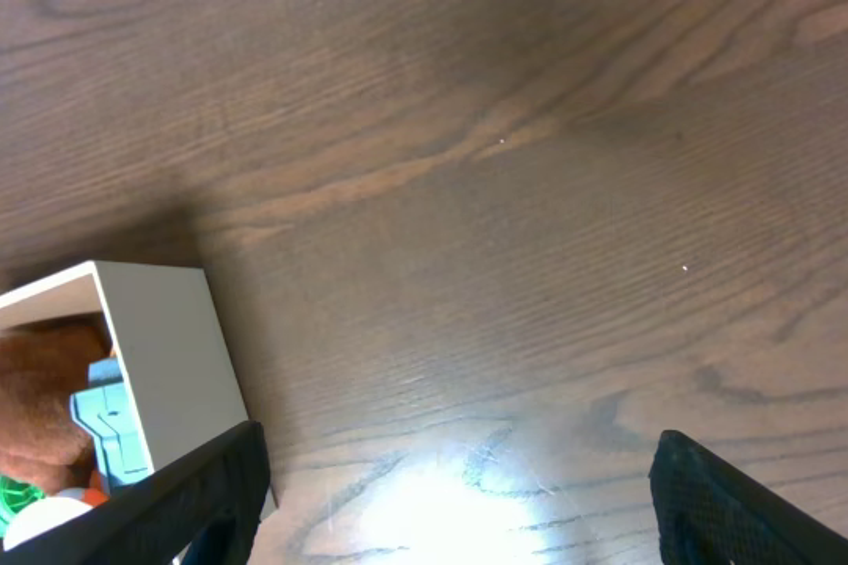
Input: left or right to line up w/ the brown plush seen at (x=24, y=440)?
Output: left
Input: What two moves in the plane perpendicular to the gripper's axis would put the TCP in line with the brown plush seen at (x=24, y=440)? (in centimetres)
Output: left by 26.3, then down by 14.4
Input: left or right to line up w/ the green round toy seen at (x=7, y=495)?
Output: left
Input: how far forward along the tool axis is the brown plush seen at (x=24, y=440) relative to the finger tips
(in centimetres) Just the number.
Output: 16.4
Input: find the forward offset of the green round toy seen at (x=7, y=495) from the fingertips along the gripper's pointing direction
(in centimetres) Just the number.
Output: 17.4
